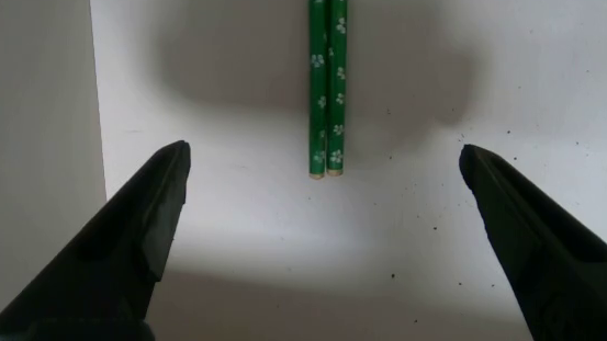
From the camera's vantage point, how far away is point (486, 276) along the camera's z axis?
176mm

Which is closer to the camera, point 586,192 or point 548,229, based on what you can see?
point 548,229

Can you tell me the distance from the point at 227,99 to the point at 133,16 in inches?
2.05

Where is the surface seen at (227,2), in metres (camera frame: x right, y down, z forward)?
(-0.031, -0.068, 0.144)

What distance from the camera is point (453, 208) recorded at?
6.52 inches

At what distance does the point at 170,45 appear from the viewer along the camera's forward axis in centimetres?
15.3

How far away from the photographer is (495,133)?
15.2 centimetres

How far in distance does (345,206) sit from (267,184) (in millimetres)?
39

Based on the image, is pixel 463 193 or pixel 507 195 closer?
pixel 507 195

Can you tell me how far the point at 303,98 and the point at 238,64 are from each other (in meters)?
0.031

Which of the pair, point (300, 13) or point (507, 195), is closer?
point (507, 195)

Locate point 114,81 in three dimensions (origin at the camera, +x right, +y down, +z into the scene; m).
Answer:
(-0.086, -0.041, 0.161)

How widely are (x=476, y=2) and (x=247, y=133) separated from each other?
0.351 ft

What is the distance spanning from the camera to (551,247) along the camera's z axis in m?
0.083

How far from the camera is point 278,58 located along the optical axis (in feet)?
0.492

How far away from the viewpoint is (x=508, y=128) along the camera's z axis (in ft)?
0.494

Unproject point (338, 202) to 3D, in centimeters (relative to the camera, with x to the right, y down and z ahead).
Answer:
(1.7, 1.5, 17.1)

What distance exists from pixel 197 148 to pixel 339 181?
0.069 metres

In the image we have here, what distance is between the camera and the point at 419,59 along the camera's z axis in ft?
0.474

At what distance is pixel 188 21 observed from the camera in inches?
5.83

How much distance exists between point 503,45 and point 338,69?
0.065 meters
